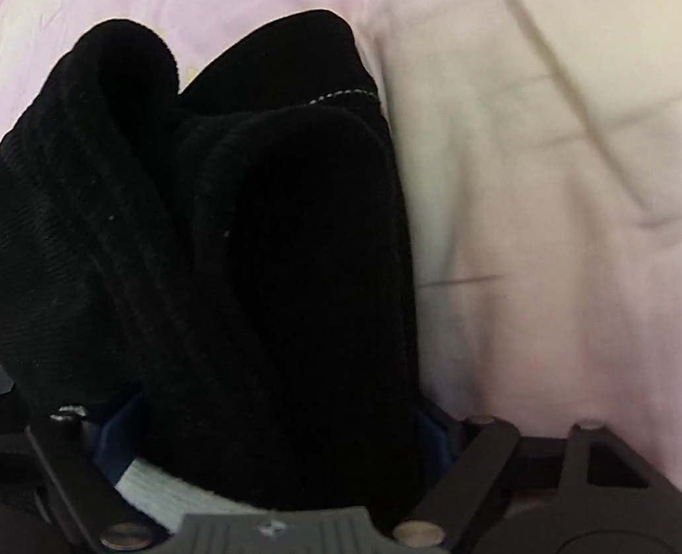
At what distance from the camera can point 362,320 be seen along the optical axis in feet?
0.40

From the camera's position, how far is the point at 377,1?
0.14 metres

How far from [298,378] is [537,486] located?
6.5cm

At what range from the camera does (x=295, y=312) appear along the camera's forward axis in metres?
0.12

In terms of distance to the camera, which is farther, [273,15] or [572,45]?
[273,15]

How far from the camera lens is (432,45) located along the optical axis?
126mm

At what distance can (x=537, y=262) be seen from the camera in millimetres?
110

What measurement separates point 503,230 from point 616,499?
0.07 meters

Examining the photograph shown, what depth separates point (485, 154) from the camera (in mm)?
118

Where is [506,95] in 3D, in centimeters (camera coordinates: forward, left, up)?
(11.2, -4.2, 4.4)

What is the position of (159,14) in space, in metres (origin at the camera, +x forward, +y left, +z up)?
(0.225, 0.093, 0.142)

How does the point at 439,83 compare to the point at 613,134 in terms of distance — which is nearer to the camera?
the point at 613,134

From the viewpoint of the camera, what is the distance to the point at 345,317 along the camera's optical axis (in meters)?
0.12

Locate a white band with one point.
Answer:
(175, 496)

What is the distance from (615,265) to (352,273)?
63mm

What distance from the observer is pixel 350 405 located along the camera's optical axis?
4.71 inches

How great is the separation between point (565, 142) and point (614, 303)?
38 millimetres

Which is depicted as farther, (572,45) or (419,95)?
(419,95)
